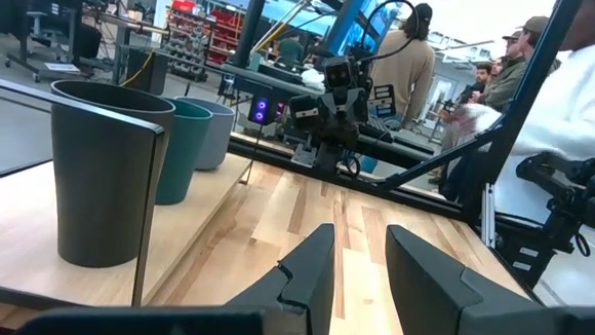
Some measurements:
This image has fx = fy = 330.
Prompt: For the black tumbler, what's the left/right correction for the gripper (inches)?
Response: Left: 6.6 in

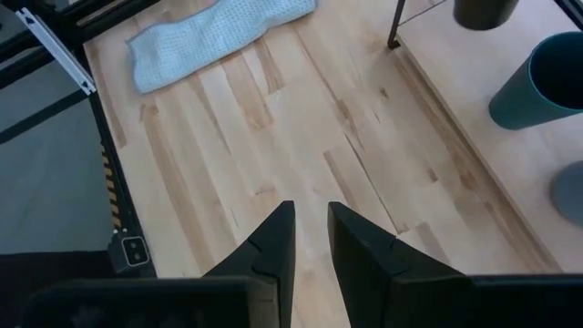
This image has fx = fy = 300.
Prompt: For the cup @ (539, 97), what's the left/right correction for the gripper (inches)?
Response: Right: 9.1 in

